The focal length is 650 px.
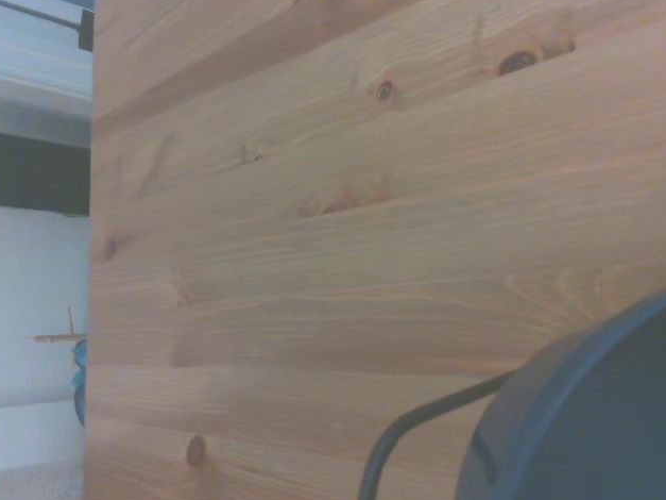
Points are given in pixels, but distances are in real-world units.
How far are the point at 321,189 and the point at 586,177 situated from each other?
0.162m

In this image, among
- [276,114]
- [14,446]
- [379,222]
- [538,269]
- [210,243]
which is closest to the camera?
[538,269]

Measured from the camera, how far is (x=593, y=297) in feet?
0.873

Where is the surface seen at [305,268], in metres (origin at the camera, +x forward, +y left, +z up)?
(0.395, 0.017, -0.011)

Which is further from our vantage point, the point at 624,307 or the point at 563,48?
the point at 563,48

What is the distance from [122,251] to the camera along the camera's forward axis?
57.1cm

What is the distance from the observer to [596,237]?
0.267 meters

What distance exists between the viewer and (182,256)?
19.66 inches

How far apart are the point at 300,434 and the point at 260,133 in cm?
19.7

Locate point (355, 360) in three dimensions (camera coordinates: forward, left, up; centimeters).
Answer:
(35.8, -1.2, -6.1)

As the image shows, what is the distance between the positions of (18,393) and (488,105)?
2087 mm

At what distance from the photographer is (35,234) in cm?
209.5

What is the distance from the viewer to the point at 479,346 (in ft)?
0.992

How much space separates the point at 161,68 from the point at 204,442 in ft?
0.994

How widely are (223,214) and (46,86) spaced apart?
1561 millimetres

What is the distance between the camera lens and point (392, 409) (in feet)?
1.105

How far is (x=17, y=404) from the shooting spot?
2.034 metres

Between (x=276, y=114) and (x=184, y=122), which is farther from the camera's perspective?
(x=184, y=122)

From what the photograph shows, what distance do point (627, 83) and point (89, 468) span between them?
1.732 feet

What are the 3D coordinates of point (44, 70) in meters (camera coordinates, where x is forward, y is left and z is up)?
(1.793, 0.786, 0.489)

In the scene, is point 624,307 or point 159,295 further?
point 159,295

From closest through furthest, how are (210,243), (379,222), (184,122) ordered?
(379,222)
(210,243)
(184,122)

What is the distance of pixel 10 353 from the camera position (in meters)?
2.036
